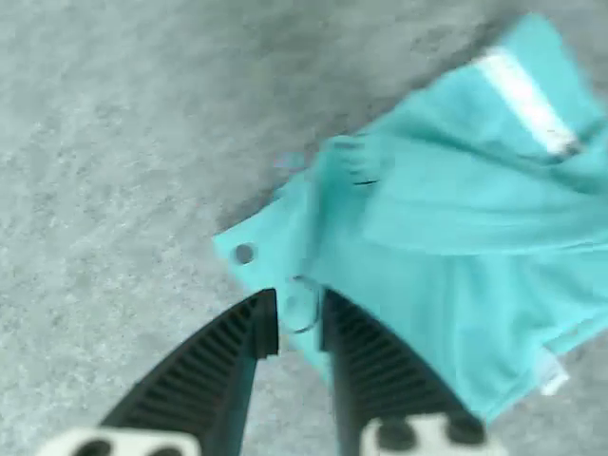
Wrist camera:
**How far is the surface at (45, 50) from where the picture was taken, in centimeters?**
21.6 centimeters.

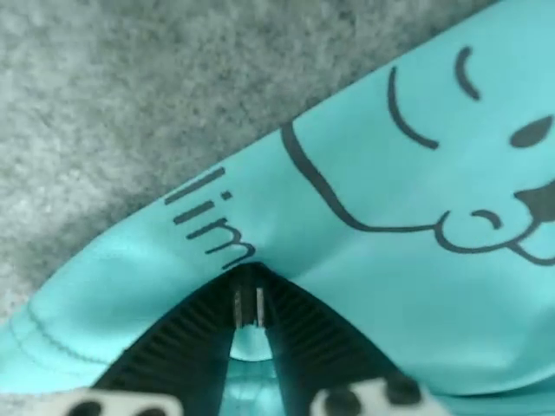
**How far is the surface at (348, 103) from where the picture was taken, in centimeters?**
9.0 centimeters.

